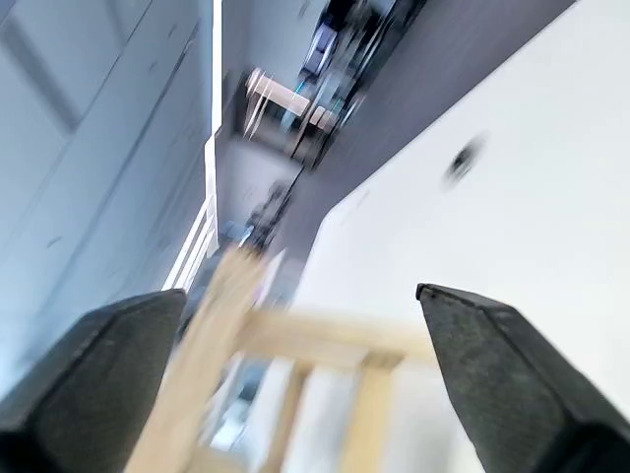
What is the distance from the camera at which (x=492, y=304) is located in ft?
0.237

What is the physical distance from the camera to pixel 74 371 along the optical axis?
0.179 feet

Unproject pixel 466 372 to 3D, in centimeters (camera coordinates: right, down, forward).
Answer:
(3.8, 2.8, 7.4)

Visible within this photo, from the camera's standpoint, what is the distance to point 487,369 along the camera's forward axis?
0.067 metres

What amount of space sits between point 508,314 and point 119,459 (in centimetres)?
9.2

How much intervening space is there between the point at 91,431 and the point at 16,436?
0.015 m

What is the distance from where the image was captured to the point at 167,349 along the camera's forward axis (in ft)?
0.285

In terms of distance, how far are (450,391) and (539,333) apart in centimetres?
2.9

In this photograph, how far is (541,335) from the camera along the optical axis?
6.4 centimetres

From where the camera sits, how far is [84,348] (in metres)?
0.058

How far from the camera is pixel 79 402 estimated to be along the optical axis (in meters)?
0.055

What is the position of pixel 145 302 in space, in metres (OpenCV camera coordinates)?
(-0.043, 0.011, 0.078)

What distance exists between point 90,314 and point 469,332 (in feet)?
0.295

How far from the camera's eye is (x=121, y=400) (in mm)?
66

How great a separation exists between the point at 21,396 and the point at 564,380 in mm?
95

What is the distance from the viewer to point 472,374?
0.072 m

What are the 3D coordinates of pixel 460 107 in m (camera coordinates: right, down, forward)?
(0.235, -0.240, 0.476)

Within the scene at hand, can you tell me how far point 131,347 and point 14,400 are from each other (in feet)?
0.077
